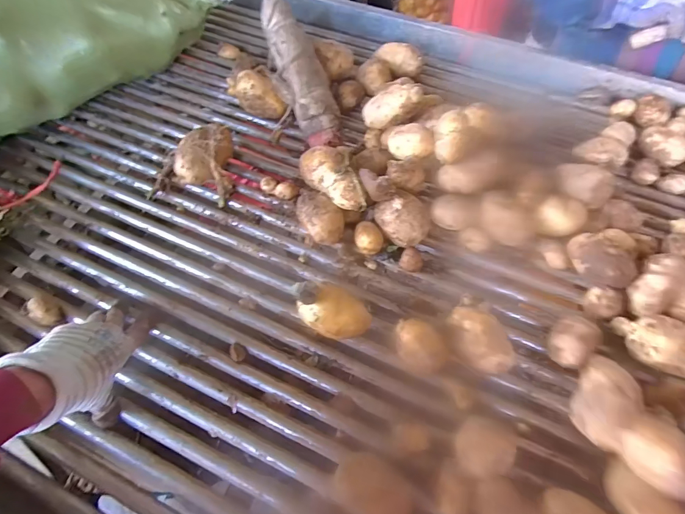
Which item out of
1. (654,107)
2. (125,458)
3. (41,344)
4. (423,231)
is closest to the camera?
(41,344)

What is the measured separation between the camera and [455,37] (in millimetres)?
759

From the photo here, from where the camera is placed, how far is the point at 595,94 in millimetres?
698

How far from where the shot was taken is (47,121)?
2.090ft

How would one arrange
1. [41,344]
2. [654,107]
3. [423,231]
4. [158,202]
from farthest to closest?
1. [654,107]
2. [158,202]
3. [423,231]
4. [41,344]

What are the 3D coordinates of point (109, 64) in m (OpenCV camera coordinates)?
(-0.405, -0.334, 0.625)

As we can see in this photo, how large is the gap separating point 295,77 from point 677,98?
0.674 meters

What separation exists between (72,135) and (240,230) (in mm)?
388

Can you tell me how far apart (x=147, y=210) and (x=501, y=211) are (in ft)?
1.734

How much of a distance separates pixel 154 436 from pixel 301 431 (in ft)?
0.534

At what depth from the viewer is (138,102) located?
0.701 m

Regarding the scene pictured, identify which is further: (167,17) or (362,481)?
(167,17)

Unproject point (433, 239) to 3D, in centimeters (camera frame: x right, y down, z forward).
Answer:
(13.6, -2.7, 56.6)

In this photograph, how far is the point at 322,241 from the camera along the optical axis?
0.519 meters

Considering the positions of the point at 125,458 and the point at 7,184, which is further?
the point at 7,184

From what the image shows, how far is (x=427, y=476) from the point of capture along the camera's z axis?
401 mm

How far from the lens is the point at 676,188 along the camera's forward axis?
0.604 m

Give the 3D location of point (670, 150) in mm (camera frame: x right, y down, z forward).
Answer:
(526, -173, 612)

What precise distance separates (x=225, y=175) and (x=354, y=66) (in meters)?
0.346

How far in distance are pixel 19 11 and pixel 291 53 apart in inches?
16.38

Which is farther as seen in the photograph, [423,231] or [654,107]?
[654,107]

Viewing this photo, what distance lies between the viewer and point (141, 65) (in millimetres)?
666

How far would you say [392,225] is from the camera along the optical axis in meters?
0.518
